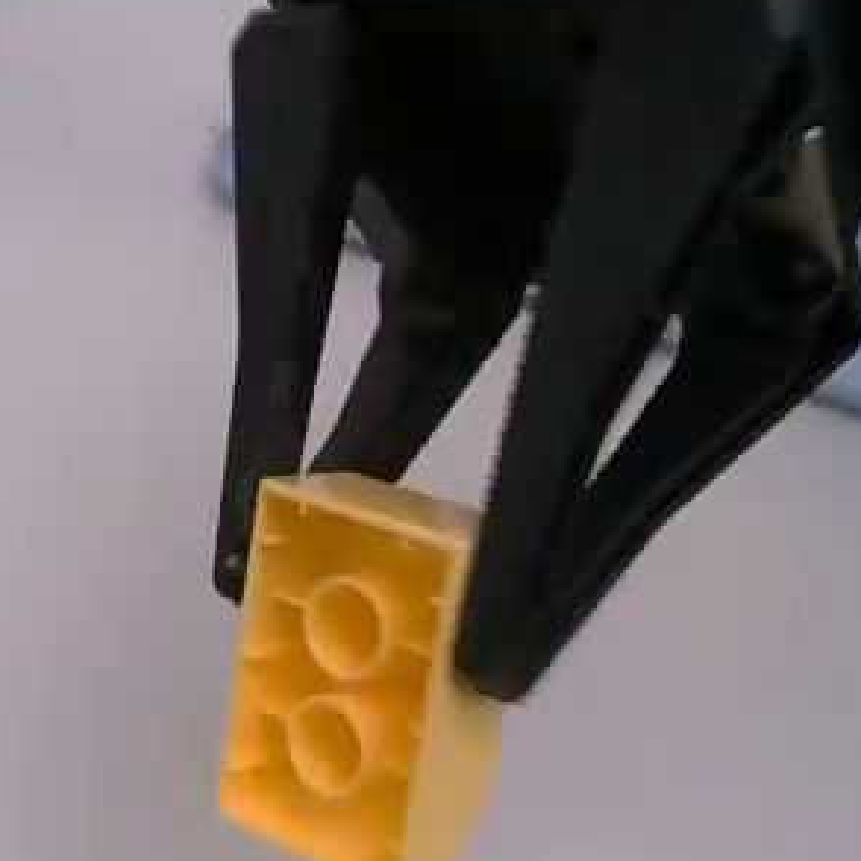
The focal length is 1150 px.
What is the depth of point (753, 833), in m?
0.36
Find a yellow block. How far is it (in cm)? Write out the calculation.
Location: (362, 747)
Edge pixels: (235, 671), (494, 703)
Apparent span = sqrt((494 - 235)**2 + (703 - 671)**2) = 261 px
Actual span ~ 3.5 cm
Distance = focal length * actual span / apparent span = 1150 * 3.5 / 261 = 15.4 cm
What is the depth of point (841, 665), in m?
0.41
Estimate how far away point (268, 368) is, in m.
0.15
